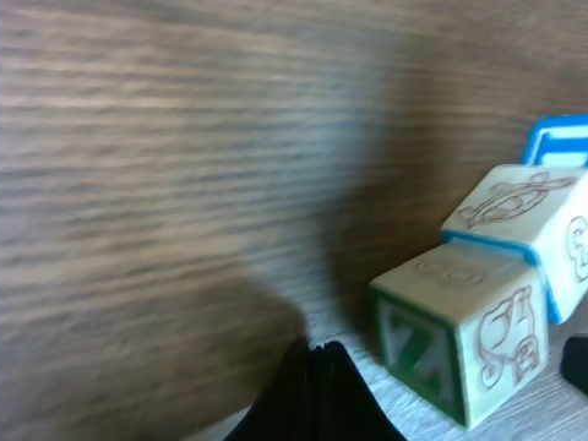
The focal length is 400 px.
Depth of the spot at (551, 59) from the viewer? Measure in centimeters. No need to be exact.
13 cm.
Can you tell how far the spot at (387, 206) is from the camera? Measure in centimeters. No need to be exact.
Somewhere near 10 cm.
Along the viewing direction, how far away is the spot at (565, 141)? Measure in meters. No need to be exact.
Roughly 0.12 m.
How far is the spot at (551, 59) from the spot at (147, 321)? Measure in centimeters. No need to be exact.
15 cm
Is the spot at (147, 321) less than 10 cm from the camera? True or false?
true
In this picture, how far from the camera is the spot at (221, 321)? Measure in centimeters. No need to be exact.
9 cm or so.
